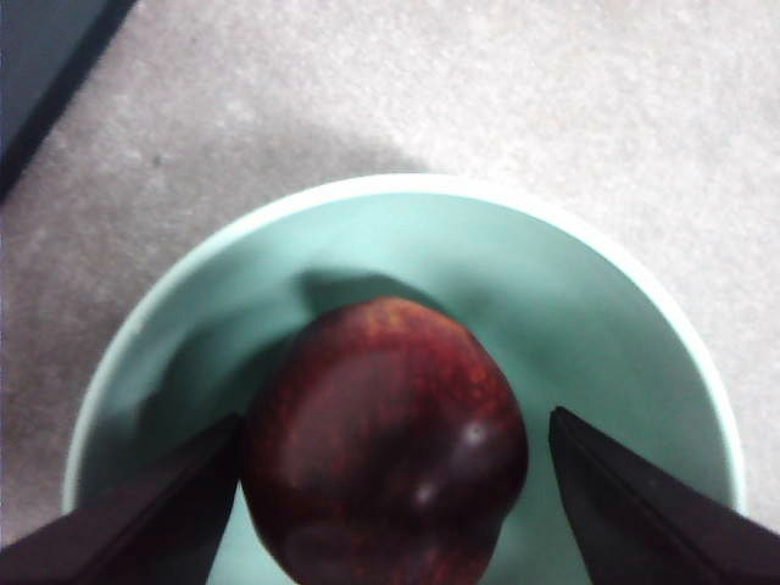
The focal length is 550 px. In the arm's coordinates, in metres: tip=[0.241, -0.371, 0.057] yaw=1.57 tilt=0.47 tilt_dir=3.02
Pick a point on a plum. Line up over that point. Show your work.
Plum: pixel (384, 444)
Where the gripper would land: (403, 426)
Error right in the image ~ -0.005 m
Error up in the image ~ 0.000 m
Image right, in the arm's axes = (cos(yaw), sin(yaw)) = (cos(1.57), sin(1.57)) = (0.001, 1.000)
Image up, in the arm's axes = (-sin(yaw), cos(yaw)) = (-1.000, 0.001)
Move = error right * image right + error up * image up = -0.005 * (0.001, 1.000) + 0.000 * (-1.000, 0.001) = (0.000, -0.005) m
Goal = tip + move = (0.241, -0.371) + (0.000, -0.005) = (0.241, -0.376) m
Distance to move = sqrt(0.000**2 + (-0.005)**2) = 0.005 m
Lined up already (within 0.02 m)? 0.005 < 0.02, so yes
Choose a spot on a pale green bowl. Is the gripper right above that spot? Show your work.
Pale green bowl: pixel (402, 185)
Where the gripper would land: (403, 426)
Error right in the image ~ -0.001 m
Error up in the image ~ 0.046 m
Image right, in the arm's axes = (cos(yaw), sin(yaw)) = (cos(1.57), sin(1.57)) = (0.001, 1.000)
Image up, in the arm's axes = (-sin(yaw), cos(yaw)) = (-1.000, 0.001)
Move = error right * image right + error up * image up = -0.001 * (0.001, 1.000) + 0.046 * (-1.000, 0.001) = (-0.046, -0.001) m
Goal = tip + move = (0.241, -0.371) + (-0.046, -0.001) = (0.195, -0.372) m
Distance to move = sqrt((-0.046)**2 + (-0.001)**2) = 0.046 m
Lined up (within 0.02 m)? 0.046 >= 0.02, so no
